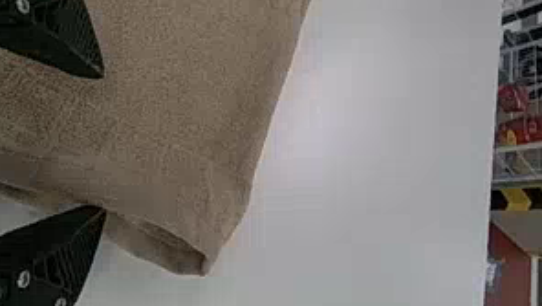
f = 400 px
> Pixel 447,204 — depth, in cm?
47.6 cm
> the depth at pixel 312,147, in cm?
35.3 cm
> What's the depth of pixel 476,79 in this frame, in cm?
58.0 cm
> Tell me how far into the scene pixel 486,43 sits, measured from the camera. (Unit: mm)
622 mm
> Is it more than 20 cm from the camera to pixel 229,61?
Yes
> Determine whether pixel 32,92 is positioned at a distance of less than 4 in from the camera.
No
